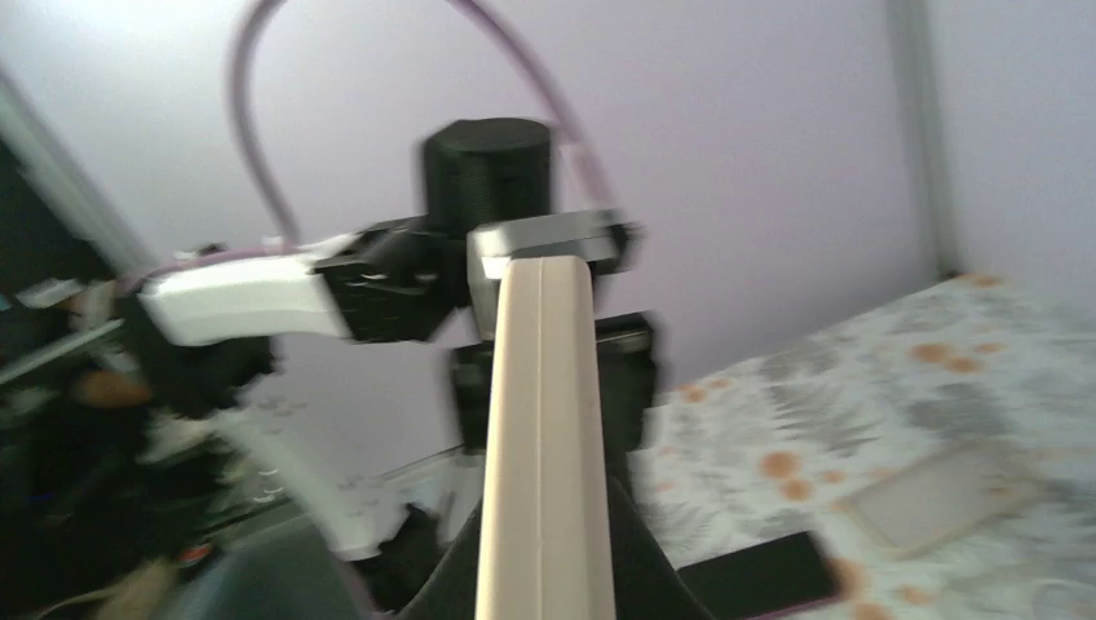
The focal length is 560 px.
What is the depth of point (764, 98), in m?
0.701
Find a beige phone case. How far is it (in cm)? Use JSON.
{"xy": [972, 483], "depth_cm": 50.3}
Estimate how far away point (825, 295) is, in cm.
81.8
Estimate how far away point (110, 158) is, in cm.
68.9
